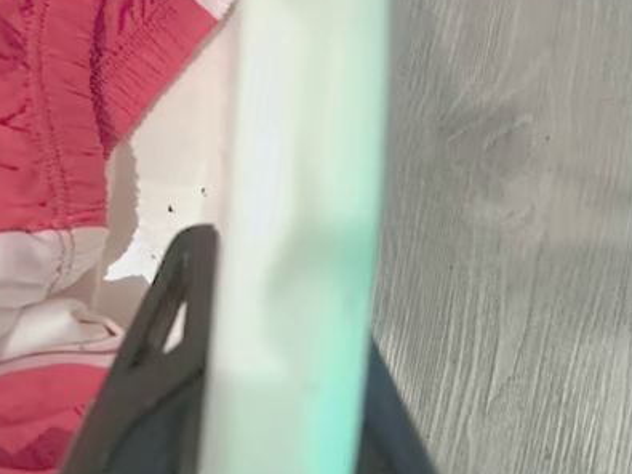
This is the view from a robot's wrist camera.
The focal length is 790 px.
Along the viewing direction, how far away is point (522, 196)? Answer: roughly 18 in
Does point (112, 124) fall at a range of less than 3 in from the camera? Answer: no
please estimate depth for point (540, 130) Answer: roughly 18 in
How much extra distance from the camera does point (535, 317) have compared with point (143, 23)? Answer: roughly 11 in
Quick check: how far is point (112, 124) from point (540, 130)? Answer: roughly 13 in
